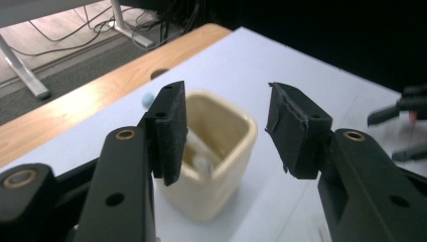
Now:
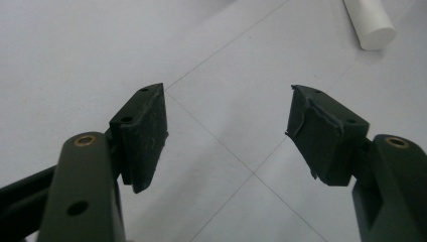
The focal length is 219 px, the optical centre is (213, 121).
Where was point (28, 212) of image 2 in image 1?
on the gripper
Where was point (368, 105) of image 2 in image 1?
out of view
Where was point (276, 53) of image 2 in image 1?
out of view
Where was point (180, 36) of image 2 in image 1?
out of view
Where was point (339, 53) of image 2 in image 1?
out of view
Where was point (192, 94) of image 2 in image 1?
out of view
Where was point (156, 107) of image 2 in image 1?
on the gripper
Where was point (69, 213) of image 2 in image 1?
on the gripper
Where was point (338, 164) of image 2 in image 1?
on the gripper
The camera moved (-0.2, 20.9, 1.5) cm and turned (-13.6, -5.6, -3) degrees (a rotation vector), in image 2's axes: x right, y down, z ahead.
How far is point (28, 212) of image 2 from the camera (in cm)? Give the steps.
Match in image 1: it moves with the camera, so can't triangulate
Depth ≈ 6.2 cm
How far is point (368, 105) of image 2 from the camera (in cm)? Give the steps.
Match in image 1: out of view, so can't triangulate
Depth ≈ 16.9 cm
